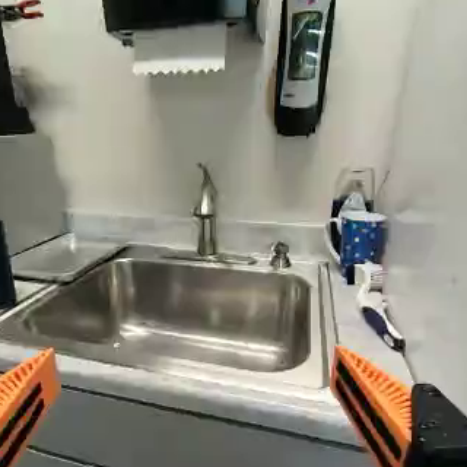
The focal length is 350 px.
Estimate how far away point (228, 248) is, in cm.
98.2
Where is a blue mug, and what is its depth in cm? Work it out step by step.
Pixel: (361, 228)
Edge pixels: (363, 212), (363, 261)
Size in pixels = 261 - 212 = 49 px
Actual size ~ 10.6 cm
Distance = focal length * actual size / size in pixels = 350 * 10.6 / 49 = 75.7 cm
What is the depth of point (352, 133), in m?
0.801
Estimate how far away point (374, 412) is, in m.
0.137
